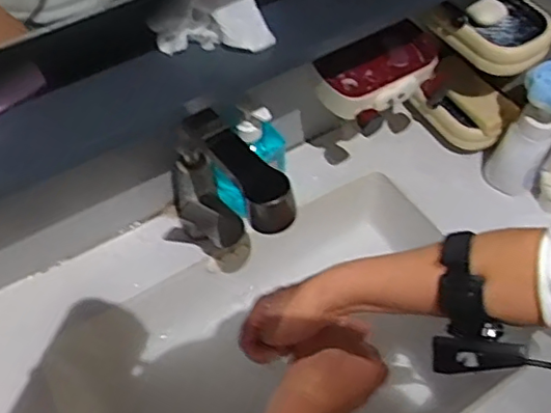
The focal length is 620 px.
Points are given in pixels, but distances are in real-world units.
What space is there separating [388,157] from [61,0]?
1.633 feet

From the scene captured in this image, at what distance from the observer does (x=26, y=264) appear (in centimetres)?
78.4

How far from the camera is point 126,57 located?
0.55 meters

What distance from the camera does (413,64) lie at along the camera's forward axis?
74.4 centimetres

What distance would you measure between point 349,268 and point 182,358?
411 mm

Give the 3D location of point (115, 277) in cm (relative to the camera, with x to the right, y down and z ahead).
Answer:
(-20.3, 9.0, 78.3)

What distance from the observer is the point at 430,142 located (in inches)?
36.02

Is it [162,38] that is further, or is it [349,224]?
[349,224]

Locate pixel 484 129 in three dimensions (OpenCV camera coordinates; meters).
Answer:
(0.285, -0.105, 0.838)

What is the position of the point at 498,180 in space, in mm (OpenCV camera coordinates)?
(311, -37, 855)

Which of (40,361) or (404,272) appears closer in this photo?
(404,272)

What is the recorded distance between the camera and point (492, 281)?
0.47m

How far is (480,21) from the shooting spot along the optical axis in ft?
2.45

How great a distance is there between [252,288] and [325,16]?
46.3 centimetres

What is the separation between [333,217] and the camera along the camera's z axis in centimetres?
90.9

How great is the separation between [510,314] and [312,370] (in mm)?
186

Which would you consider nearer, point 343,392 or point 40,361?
point 343,392

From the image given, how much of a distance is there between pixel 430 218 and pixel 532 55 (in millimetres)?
256

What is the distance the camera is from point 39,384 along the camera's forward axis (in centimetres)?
71.0

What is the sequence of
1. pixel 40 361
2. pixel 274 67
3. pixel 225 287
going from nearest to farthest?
1. pixel 274 67
2. pixel 40 361
3. pixel 225 287

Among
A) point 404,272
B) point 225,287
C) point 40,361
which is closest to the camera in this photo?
point 404,272

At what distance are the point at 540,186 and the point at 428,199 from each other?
0.485 ft

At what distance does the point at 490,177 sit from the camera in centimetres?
85.7
